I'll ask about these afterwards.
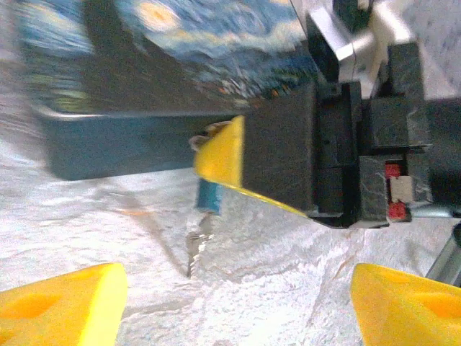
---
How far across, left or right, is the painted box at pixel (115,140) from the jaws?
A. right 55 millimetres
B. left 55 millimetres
B.
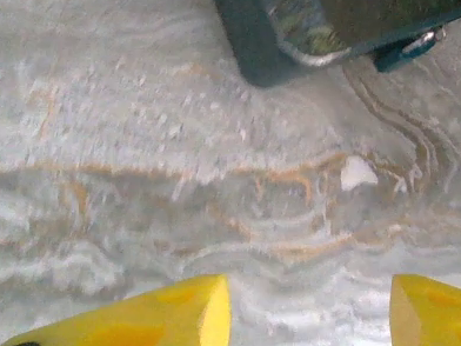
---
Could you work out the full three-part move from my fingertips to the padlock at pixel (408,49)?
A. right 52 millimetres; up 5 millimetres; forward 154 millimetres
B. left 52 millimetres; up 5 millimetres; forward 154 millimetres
A.
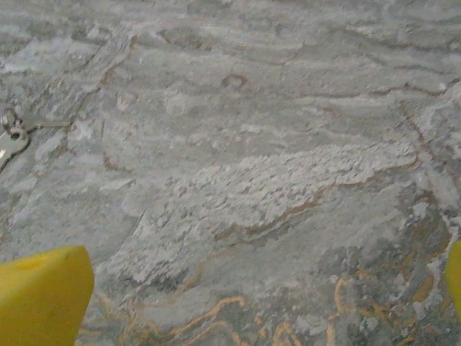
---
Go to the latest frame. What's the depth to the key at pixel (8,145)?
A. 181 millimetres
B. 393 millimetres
A.
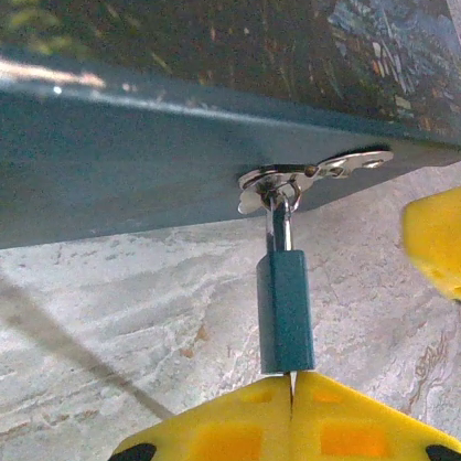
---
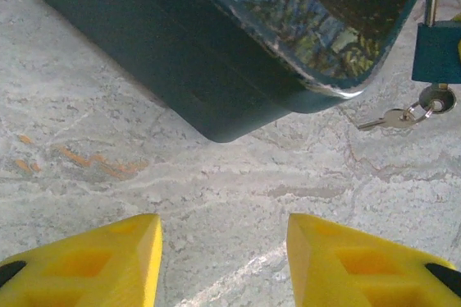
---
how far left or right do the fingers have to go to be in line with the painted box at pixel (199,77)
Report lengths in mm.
Left 7 millimetres
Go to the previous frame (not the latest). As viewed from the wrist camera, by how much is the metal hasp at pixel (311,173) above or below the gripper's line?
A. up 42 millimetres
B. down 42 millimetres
A.
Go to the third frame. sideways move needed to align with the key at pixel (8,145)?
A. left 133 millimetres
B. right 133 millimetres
A.
